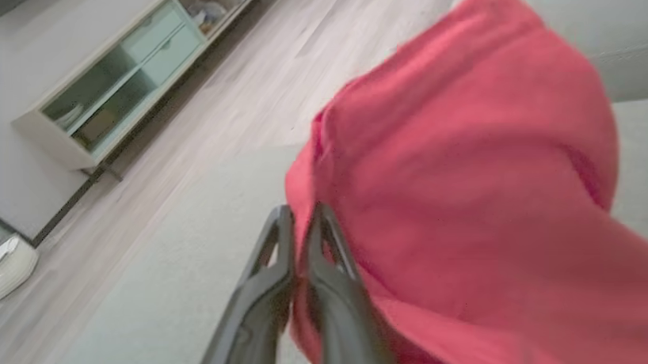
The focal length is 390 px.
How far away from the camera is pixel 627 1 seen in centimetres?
39.4

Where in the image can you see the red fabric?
[470, 170]

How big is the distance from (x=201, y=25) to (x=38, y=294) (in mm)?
1785

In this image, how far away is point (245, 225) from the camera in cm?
42.2

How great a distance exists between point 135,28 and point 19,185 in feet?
3.241

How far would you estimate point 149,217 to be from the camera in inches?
57.84

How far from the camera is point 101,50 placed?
1836 mm

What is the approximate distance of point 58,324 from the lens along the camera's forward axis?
127.2 cm

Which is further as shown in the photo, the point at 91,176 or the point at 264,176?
the point at 91,176

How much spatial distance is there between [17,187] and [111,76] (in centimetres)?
75.2

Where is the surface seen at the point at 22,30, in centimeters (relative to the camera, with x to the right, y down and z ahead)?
(-150.8, -76.3, 182.7)

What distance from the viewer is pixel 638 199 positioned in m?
0.232

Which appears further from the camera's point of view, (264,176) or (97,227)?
(97,227)

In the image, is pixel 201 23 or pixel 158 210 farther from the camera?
pixel 201 23

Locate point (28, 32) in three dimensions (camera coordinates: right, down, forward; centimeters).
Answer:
(-149.1, -75.6, 184.4)

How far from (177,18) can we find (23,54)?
802mm

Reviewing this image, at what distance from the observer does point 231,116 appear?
67.60 inches

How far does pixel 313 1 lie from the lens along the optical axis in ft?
7.496
